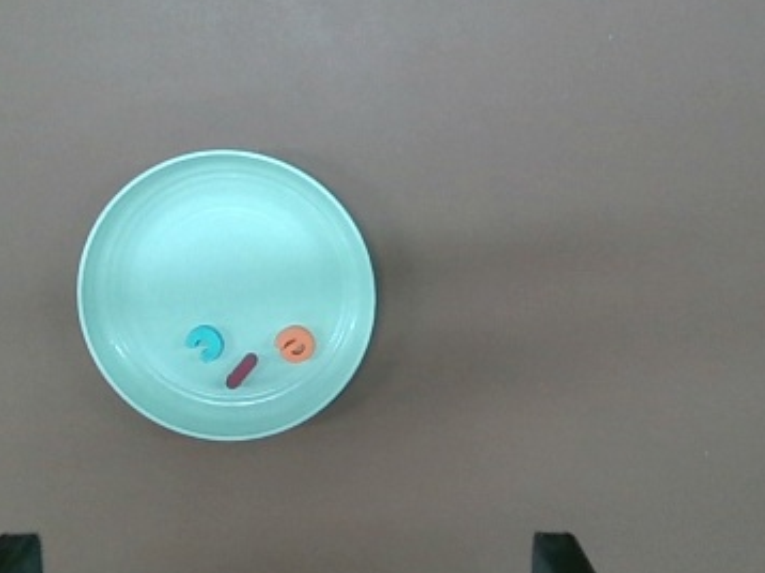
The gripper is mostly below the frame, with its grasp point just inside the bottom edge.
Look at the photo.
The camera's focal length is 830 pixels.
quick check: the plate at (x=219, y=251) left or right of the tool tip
Left

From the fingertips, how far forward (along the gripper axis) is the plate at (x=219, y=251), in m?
Approx. 0.404 meters

